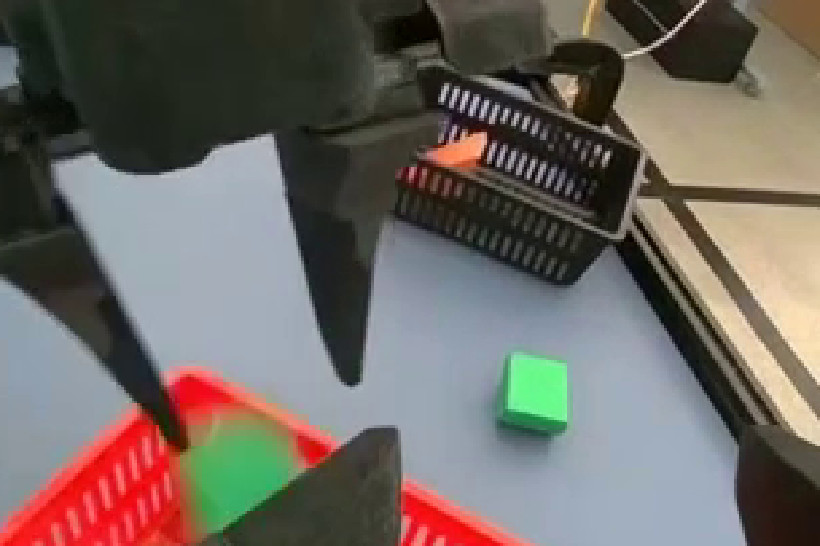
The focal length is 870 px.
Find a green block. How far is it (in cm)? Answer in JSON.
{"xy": [539, 377], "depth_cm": 40.5}
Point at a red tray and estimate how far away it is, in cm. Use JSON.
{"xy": [95, 531], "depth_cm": 28.2}
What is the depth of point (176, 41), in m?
0.127
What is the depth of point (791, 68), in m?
3.244
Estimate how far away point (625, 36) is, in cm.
302.3
